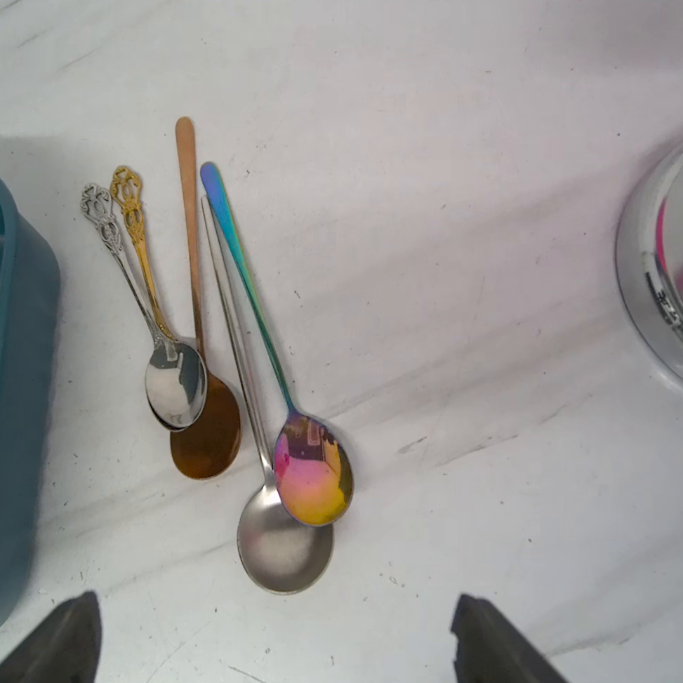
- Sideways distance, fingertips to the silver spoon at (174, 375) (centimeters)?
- left: 5.6 cm
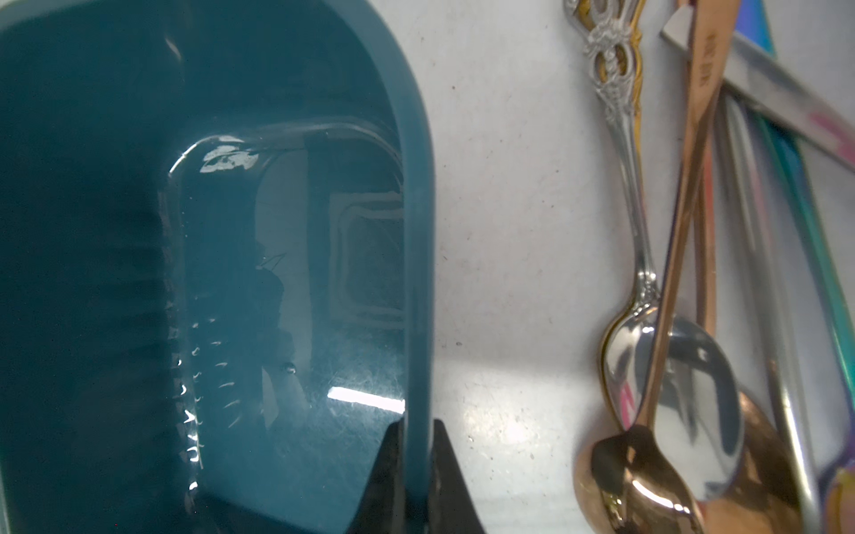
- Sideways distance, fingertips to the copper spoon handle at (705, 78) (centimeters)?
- right: 8.9 cm
